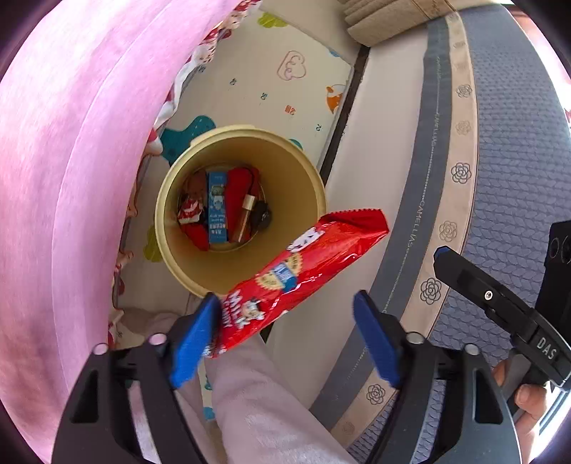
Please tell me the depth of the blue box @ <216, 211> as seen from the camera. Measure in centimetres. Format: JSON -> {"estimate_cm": 50.5}
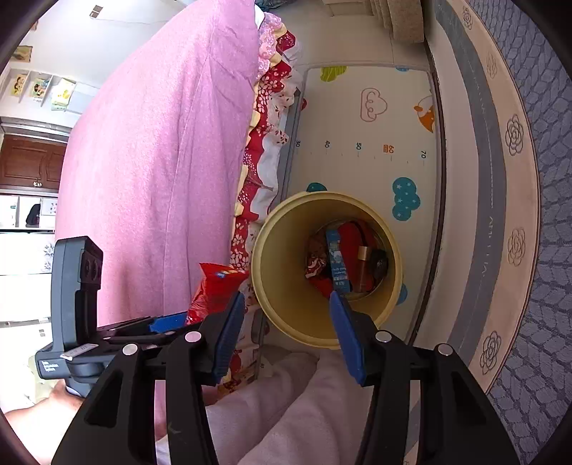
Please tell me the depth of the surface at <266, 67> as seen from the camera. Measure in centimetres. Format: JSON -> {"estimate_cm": 38.6}
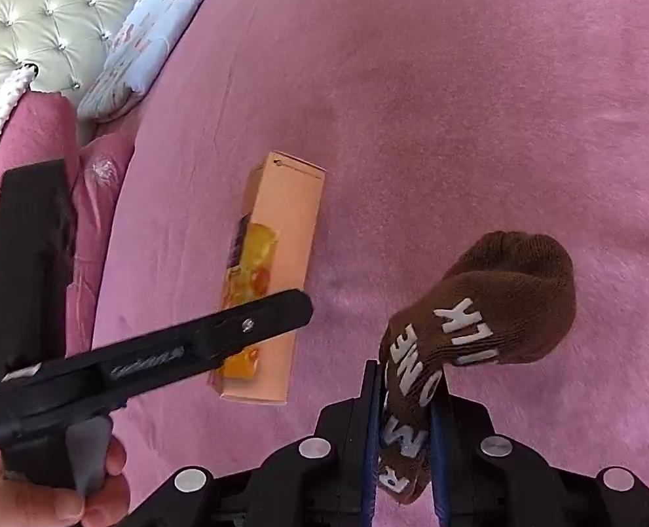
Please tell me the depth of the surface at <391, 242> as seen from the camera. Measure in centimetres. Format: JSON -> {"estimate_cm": 19.3}
